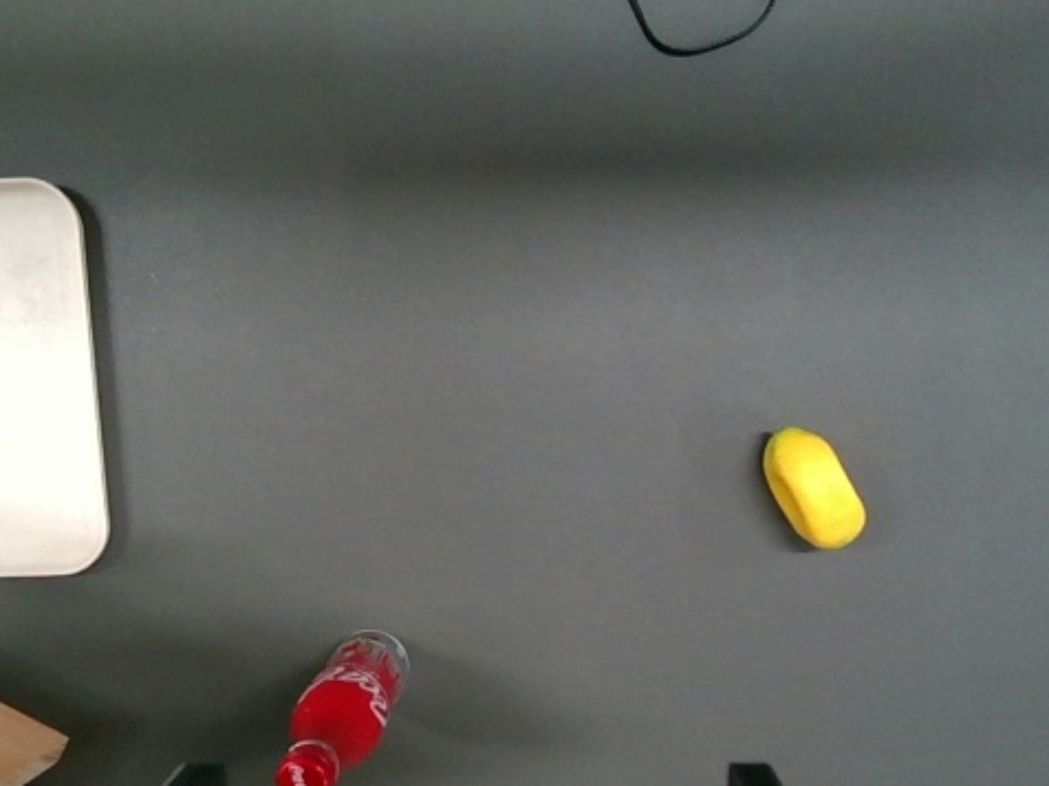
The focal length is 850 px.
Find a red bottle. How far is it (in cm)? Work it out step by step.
Location: (336, 723)
Endpoints: (298, 699), (381, 740)
Apparent size = sqrt((381 - 298)**2 + (740 - 699)**2) = 93 px
Real size ~ 5.4 cm
Distance from the camera = focal length * real size / apparent size = 850 * 5.4 / 93 = 49.4 cm
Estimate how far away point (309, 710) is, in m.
0.475
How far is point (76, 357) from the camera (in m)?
0.581
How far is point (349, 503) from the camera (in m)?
0.593
